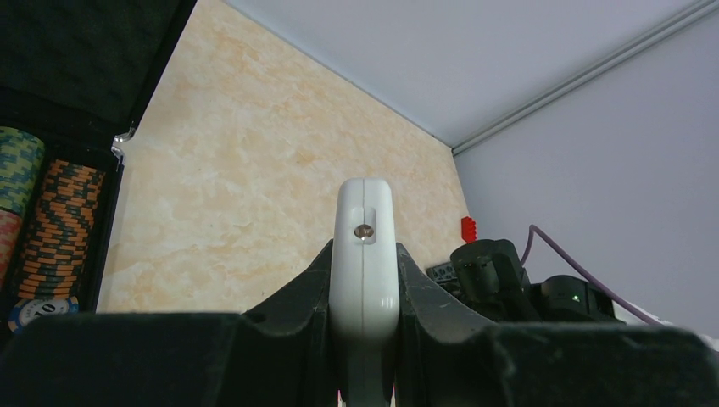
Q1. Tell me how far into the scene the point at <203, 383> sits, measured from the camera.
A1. 31 millimetres

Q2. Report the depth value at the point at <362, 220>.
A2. 102 millimetres

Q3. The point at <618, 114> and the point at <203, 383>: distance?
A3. 1028 millimetres

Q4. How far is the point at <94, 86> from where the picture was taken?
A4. 320 millimetres

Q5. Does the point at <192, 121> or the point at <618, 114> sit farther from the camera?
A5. the point at <618, 114>

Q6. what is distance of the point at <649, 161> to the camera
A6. 771 millimetres

